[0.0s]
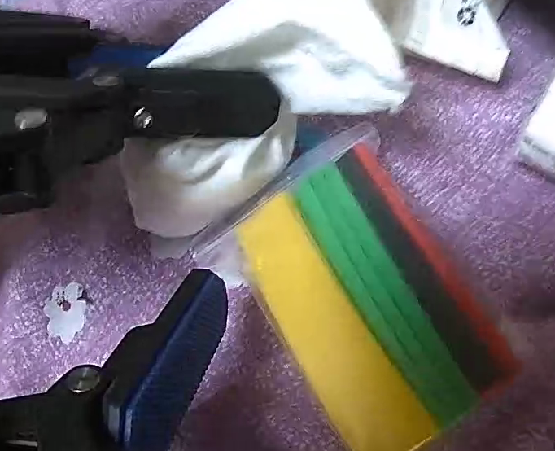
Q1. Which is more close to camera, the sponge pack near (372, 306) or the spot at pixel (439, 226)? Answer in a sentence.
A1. Between the sponge pack near (372, 306) and the spot at pixel (439, 226), the one closer to the camera is the sponge pack near (372, 306).

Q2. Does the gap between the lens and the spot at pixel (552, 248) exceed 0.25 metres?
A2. no

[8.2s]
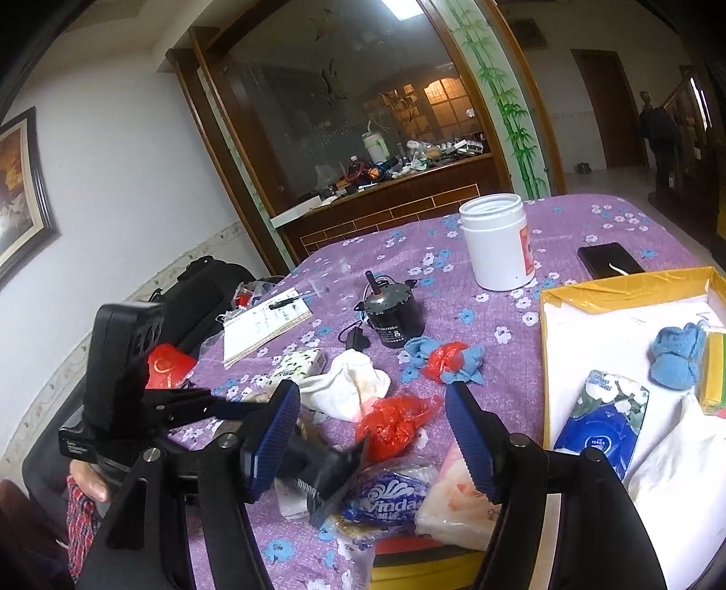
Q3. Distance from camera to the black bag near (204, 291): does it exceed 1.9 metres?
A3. no

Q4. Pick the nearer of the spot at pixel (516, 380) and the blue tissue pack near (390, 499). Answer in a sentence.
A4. Comparing how far the spot at pixel (516, 380) and the blue tissue pack near (390, 499) are from the camera, the nearer is the blue tissue pack near (390, 499).

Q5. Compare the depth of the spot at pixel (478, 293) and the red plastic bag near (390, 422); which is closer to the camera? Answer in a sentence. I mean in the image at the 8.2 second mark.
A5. In the depth comparison of the spot at pixel (478, 293) and the red plastic bag near (390, 422), the closer one is the red plastic bag near (390, 422).

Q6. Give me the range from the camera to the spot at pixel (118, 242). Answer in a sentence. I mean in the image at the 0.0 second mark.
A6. The distance between the lens and the spot at pixel (118, 242) is 0.173 metres.

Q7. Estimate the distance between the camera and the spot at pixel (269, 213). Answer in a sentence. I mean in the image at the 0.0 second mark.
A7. The depth of the spot at pixel (269, 213) is 0.135 metres.

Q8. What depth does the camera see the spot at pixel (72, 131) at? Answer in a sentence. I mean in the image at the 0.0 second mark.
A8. The spot at pixel (72, 131) has a depth from the camera of 0.103 metres.

